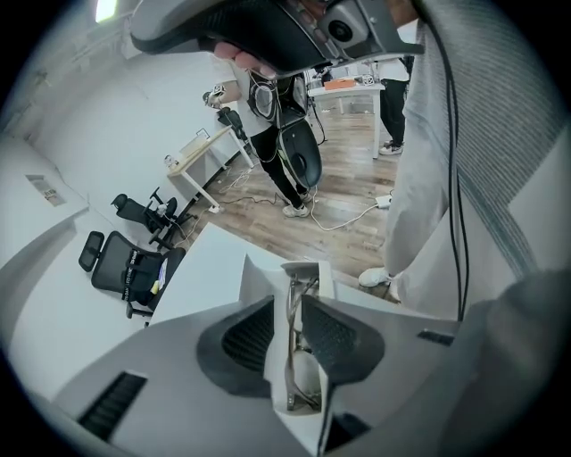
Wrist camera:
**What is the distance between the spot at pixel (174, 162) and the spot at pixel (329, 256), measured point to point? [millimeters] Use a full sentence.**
The real-world distance between the spot at pixel (174, 162) and the spot at pixel (329, 256) is approximately 2504 mm.

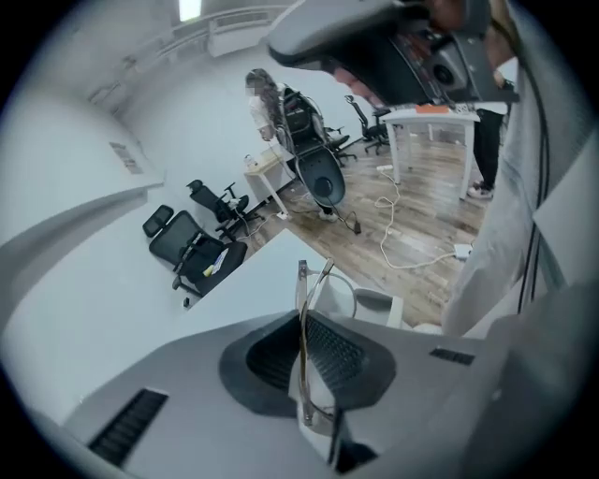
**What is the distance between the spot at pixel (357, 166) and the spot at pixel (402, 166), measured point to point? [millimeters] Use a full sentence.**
The real-world distance between the spot at pixel (357, 166) and the spot at pixel (402, 166) is approximately 754 mm.

